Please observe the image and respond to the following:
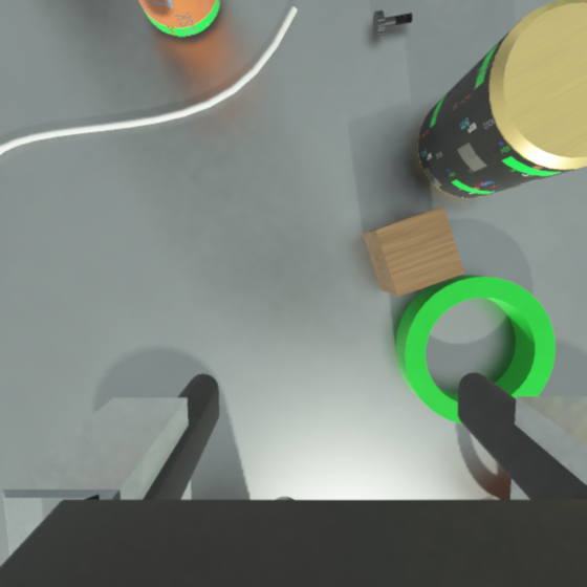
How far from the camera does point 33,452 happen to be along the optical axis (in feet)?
1.008

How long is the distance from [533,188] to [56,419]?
0.388 m

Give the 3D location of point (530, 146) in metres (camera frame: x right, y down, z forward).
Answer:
(0.107, -0.066, 0.185)

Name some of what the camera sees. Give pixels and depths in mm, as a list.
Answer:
- bolt (388, 21): 273 mm
- block (414, 253): 254 mm
- can (514, 109): 183 mm

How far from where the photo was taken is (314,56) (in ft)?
0.930

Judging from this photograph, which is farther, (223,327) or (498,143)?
(223,327)

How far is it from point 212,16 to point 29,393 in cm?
29.5

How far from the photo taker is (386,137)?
0.951 feet

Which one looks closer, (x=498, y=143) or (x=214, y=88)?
(x=498, y=143)

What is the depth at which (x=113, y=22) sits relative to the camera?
0.279 metres

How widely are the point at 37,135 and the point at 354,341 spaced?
0.867 ft

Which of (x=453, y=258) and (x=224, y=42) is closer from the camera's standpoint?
(x=453, y=258)

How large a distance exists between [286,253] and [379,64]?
146mm

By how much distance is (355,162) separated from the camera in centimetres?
29.1

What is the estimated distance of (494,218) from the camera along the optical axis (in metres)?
0.297

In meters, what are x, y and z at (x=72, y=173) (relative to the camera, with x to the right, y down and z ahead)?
(-0.155, -0.084, 0.288)

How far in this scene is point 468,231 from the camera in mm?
297

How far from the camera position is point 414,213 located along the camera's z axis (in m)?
0.295
